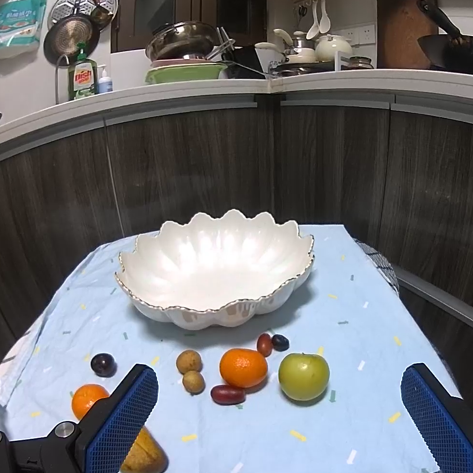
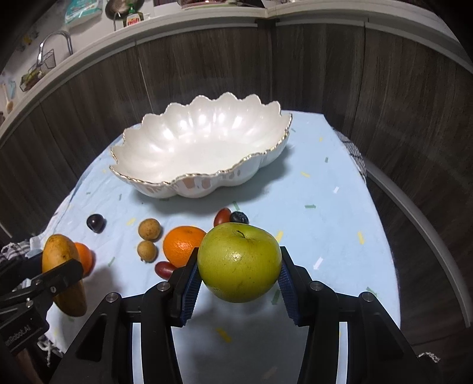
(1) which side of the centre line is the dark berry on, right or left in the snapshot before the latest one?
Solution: Left.
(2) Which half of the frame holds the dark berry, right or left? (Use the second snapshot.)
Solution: Left.
